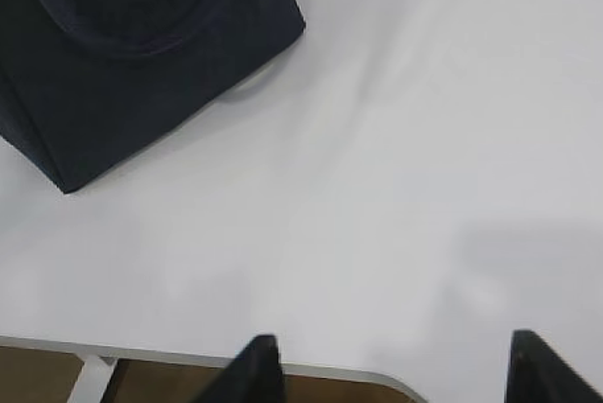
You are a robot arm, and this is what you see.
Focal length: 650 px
1. does the tool need to go right to center on the bag @ (100, 46)
no
2. How far in the gripper's pointing direction does the bag @ (100, 46) lie beyond the fingertips (millimetres)? A rough figure will do.
318 mm more.
